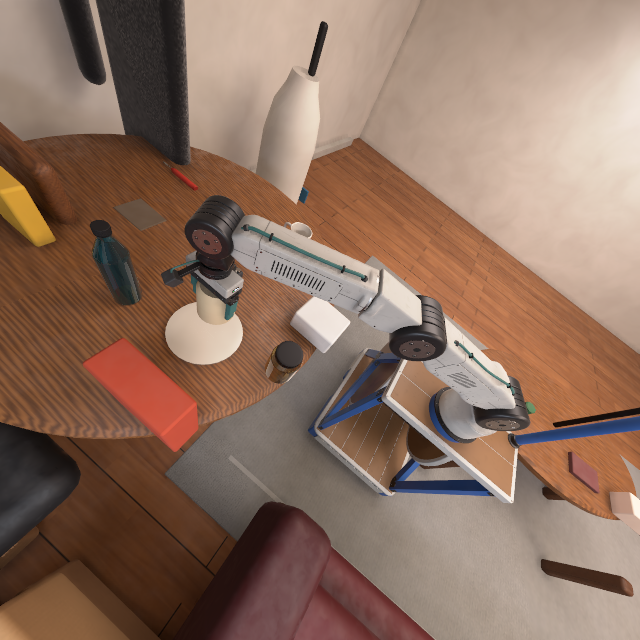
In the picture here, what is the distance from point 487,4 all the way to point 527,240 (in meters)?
2.589

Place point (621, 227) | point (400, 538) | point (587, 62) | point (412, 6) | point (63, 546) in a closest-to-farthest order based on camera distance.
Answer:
point (63, 546)
point (400, 538)
point (587, 62)
point (412, 6)
point (621, 227)

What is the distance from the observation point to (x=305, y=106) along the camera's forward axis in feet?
4.996

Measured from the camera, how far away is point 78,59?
104.7 cm

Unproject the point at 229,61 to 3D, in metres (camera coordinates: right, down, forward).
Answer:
(-0.566, -1.617, 1.634)

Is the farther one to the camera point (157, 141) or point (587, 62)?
point (587, 62)

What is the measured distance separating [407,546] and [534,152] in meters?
4.149

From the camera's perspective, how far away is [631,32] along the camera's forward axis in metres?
2.316

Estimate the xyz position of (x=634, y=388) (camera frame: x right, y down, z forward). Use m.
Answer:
(3.799, 0.827, 3.154)

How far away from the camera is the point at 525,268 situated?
3768mm

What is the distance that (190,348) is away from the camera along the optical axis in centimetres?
72.7

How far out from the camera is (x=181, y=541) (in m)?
1.110

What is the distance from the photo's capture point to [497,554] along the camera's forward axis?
1548 millimetres

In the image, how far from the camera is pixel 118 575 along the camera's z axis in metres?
1.002

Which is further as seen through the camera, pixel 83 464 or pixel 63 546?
pixel 83 464

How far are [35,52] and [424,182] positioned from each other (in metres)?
4.030

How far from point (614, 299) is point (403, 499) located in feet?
13.700

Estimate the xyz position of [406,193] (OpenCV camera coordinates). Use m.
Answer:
(1.193, -1.745, 3.601)

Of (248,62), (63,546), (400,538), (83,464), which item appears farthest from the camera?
(248,62)

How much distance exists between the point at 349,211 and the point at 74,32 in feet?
7.406

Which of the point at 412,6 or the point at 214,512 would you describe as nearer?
the point at 214,512

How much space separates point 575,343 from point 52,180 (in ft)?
15.150

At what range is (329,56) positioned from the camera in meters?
2.311
